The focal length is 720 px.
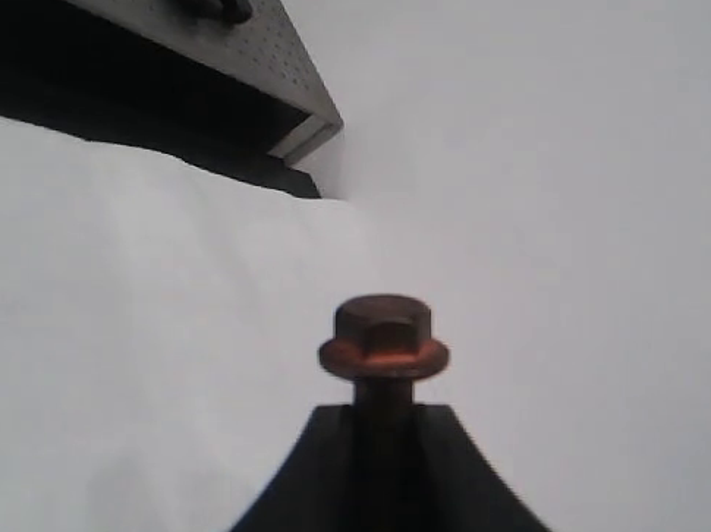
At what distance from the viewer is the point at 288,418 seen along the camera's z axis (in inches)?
21.19

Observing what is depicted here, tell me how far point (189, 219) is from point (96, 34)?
5.87 inches

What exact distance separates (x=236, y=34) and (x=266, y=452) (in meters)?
0.418

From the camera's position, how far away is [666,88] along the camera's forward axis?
0.665 meters

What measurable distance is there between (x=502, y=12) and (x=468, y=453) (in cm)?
72.6

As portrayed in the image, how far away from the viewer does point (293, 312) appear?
2.064 ft

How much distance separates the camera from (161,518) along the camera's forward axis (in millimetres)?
397

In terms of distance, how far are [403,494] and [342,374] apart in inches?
0.84

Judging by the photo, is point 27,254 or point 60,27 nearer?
point 27,254

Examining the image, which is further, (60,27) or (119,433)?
(60,27)

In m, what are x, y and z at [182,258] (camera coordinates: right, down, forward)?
(-0.128, -0.005, 0.538)

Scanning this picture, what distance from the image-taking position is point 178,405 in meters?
0.452

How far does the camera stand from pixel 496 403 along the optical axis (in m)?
0.733

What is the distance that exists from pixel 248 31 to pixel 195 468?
474mm

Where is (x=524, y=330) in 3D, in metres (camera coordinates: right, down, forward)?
(0.169, 0.065, 0.721)

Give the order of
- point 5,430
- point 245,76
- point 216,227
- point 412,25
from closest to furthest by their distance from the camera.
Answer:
point 5,430 < point 216,227 < point 245,76 < point 412,25

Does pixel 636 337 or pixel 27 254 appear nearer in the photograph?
pixel 27 254

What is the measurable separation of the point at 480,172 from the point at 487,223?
55 millimetres

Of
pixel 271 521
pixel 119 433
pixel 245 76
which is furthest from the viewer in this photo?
pixel 245 76

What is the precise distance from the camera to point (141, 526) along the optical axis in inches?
15.10

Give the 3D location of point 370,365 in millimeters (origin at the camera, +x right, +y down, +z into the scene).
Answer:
(2, 15, 105)

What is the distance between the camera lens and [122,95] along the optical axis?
607 mm

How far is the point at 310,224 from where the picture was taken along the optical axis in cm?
74.9
